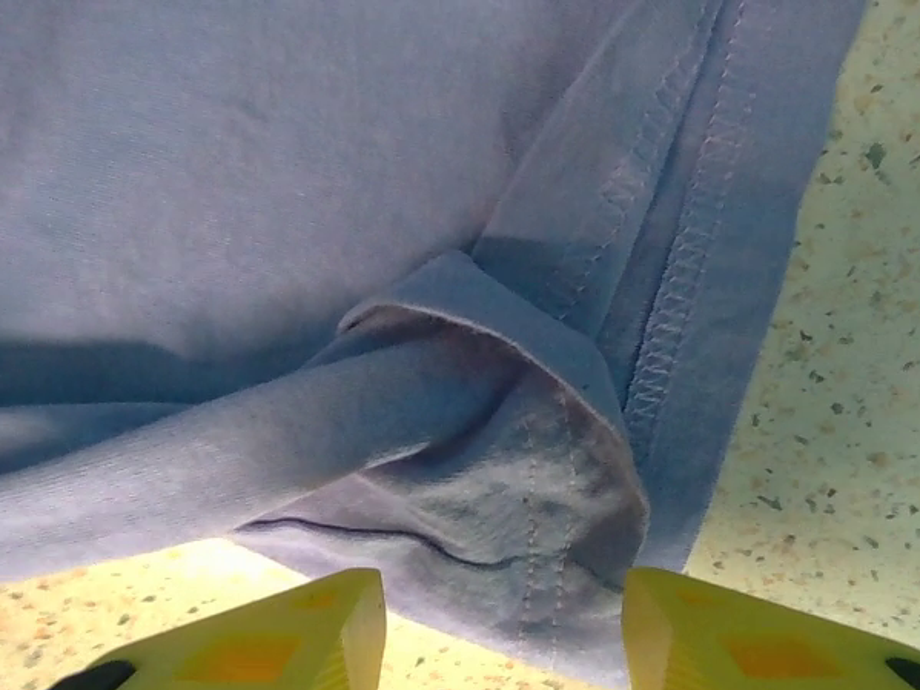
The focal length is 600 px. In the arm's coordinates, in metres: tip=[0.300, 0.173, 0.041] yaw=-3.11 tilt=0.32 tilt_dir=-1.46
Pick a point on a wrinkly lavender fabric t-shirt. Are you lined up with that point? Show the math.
Wrinkly lavender fabric t-shirt: at (397, 288)
Spot straight below the gripper: (504, 557)
Gap right in the picture ≈ -0.017 m
Gap up in the picture ≈ 0.048 m
Picture right, in the arm's axes = (cos(yaw), sin(yaw)) = (cos(-3.11), sin(-3.11)) = (-1.000, -0.032)
Picture up, in the arm's axes = (-sin(yaw), cos(yaw)) = (0.032, -1.000)
Move = gap right × picture right + gap up × picture up = -0.017 × (-1.000, -0.032) + 0.048 × (0.032, -1.000) = (0.019, -0.047) m
Goal = tip + move = (0.300, 0.173) + (0.019, -0.047) = (0.319, 0.126) m
Length of the move = √(0.019² + (-0.047)²) = 0.051 m
Lined up (within 0.02 m)? 0.051 ≥ 0.02, so no
